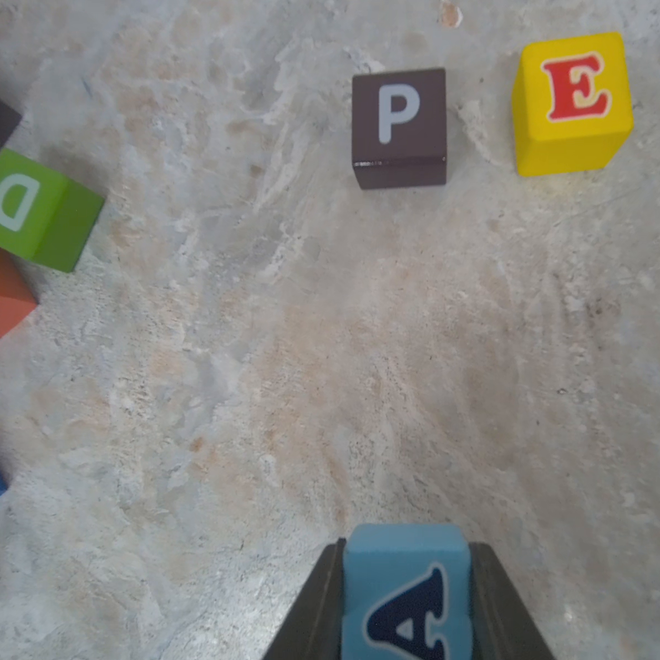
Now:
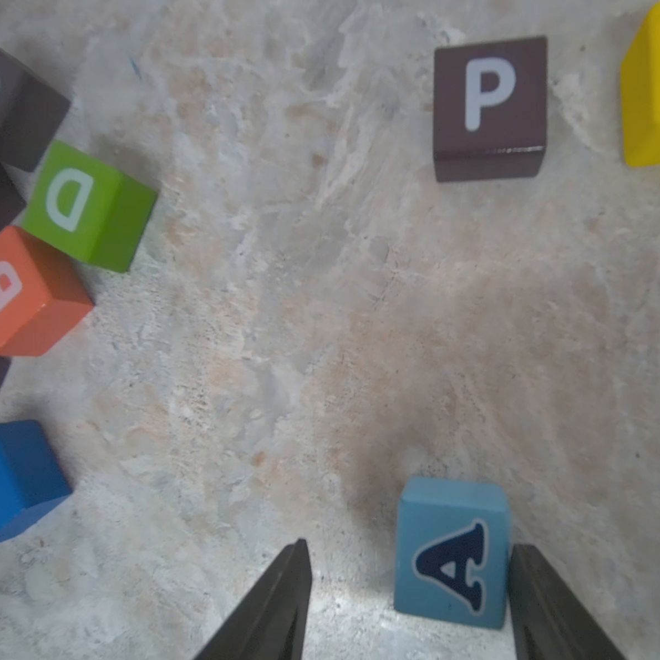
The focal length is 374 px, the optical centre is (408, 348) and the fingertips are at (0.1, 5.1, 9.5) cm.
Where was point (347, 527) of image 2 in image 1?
[281, 504]
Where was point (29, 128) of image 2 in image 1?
out of view
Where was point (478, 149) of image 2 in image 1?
[388, 159]
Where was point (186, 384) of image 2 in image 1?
[127, 376]
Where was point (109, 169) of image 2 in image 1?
[56, 175]
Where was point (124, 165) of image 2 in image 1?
[72, 173]
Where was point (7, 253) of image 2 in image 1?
out of view
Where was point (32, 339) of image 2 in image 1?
out of view
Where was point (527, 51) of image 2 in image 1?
[428, 79]
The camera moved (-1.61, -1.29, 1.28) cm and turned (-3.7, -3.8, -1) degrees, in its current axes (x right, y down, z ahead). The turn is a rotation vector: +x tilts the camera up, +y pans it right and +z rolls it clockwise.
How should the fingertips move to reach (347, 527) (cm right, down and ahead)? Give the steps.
Same point in image 1: (281, 504)
Lens distortion: small
Without the rotation = (281, 504) rotated by (3.7, 3.8, 1) degrees = (308, 472)
Disparity in y = 472 − 527 = -55 px
Pixels from centre = 472 − 348 = 124 px
Depth = (focal length × move down − pixels from centre × move ahead) / disparity = (374 × (-1.29) − 124 × 1.28) / (-55) = (-482.46 − 158.72) / (-55) = -641.18 / (-55) = 11.7 cm
Right of the camera ≈ -1.9 cm
Down from the camera ≈ 5.2 cm
From the fingertips = (right, down, depth) − fingertips = (-1.9, 5.2, 11.7) − (0.1, 5.1, 9.5) = (-2.0, 0.1, 2.2) cm
If I closed now, would that point be between the fingertips? no
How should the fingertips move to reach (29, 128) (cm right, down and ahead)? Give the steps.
Same point in image 1: out of view, so can't triangulate
Estimated depth ≈ 13.6 cm
Right of the camera ≈ -13.8 cm
Down from the camera ≈ -7.5 cm
From the fingertips = (right, down, depth) − fingertips = (-13.8, -7.5, 13.6) − (0.1, 5.1, 9.5) = (-13.9, -12.6, 4.1) cm
If I closed now, would that point be between the fingertips? no
